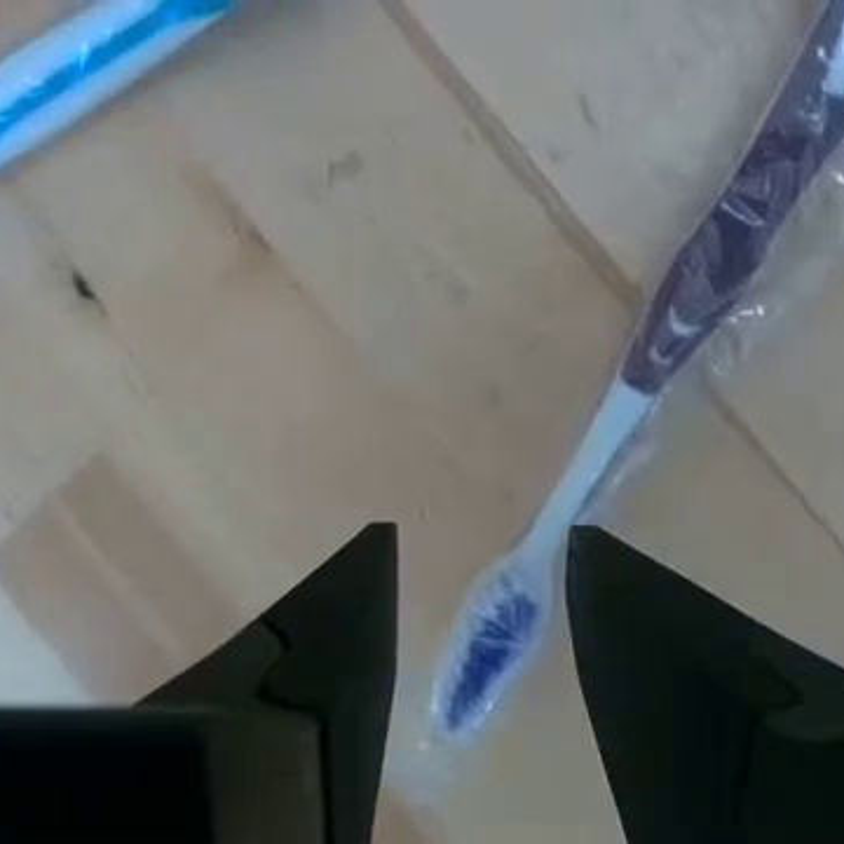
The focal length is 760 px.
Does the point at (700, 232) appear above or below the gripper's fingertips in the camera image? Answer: above
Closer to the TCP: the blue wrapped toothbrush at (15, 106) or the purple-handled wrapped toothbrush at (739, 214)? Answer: purple-handled wrapped toothbrush
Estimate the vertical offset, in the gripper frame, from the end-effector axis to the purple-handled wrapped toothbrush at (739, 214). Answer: up by 4.5 cm
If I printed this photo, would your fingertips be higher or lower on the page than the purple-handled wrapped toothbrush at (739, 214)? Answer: lower
